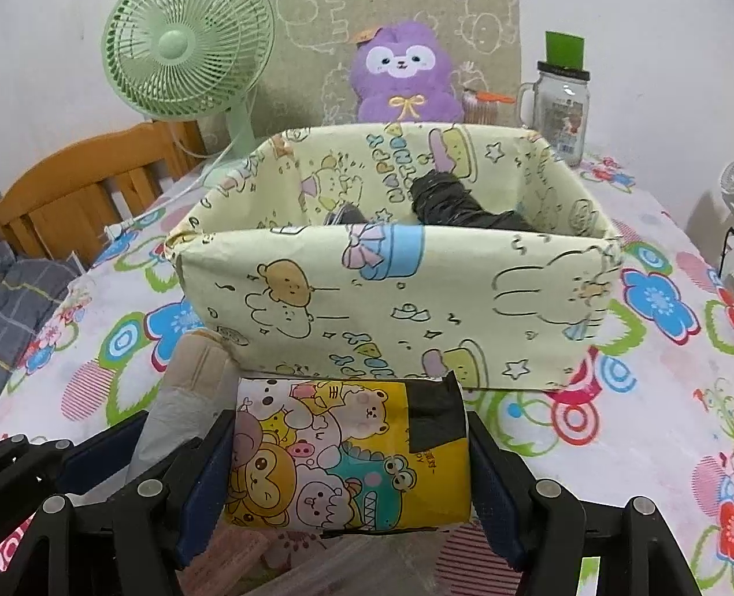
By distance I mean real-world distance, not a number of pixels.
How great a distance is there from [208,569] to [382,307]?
14.2 centimetres

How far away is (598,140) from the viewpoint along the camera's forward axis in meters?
0.482

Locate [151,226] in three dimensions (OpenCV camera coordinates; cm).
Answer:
(-27.3, -9.7, 38.9)

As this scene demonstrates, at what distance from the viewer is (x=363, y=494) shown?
85mm

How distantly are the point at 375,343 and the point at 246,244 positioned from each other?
71mm

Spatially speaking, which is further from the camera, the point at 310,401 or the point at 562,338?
the point at 562,338

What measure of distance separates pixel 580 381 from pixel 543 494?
0.137m

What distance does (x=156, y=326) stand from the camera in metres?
0.247

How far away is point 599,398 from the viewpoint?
0.546ft

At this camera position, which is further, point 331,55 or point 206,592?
point 331,55

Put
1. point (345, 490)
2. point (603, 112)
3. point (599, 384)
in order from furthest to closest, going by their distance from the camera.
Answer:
point (603, 112)
point (599, 384)
point (345, 490)

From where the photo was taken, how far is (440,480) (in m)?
0.087

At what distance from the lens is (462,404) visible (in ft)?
0.336

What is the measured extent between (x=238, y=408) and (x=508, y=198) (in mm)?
234

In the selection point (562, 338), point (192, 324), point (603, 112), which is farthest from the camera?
point (603, 112)

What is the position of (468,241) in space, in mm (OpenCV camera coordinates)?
(35, -19, 117)

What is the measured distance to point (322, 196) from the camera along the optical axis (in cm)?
27.4

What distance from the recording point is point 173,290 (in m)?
0.279

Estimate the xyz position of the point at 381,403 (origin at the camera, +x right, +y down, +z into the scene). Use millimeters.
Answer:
(4, 32, 104)

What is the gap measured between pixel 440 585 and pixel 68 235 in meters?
1.077

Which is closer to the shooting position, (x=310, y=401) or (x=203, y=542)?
(x=203, y=542)

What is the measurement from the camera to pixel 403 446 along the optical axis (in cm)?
9.3

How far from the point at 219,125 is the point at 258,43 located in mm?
298
